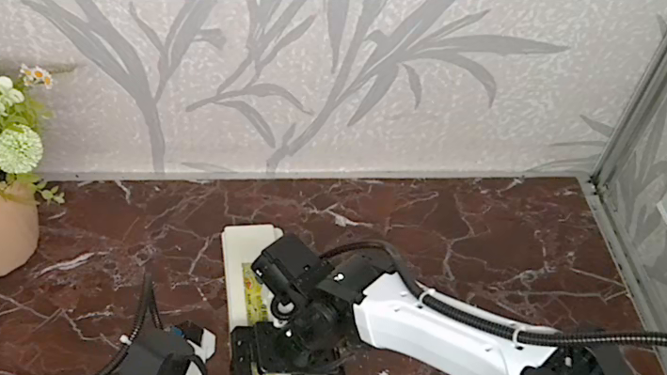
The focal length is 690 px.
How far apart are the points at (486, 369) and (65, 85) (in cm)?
82.9
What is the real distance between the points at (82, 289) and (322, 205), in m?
0.427
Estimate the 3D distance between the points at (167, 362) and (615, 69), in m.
0.883
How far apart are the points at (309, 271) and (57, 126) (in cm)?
63.8
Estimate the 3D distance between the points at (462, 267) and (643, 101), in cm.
39.7
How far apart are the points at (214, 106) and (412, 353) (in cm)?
66.4
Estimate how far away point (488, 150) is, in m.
1.242
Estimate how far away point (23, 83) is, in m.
0.904
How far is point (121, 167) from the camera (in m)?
1.261
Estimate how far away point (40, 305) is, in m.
1.070
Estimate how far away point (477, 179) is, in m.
1.240
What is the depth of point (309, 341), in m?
0.760
